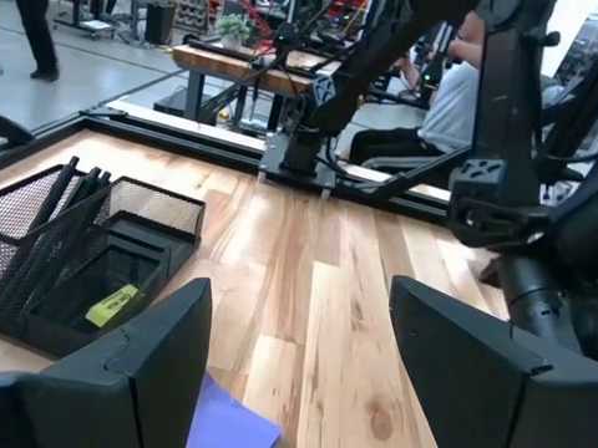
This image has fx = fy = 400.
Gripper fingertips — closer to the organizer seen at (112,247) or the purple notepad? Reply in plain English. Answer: Of the purple notepad and the organizer seen at (112,247), the fingertips are closer to the purple notepad.
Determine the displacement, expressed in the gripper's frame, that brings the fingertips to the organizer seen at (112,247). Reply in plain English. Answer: In the end effector's own frame, reaching the organizer seen at (112,247) takes a move of 160 mm to the left, 90 mm down and 250 mm forward.
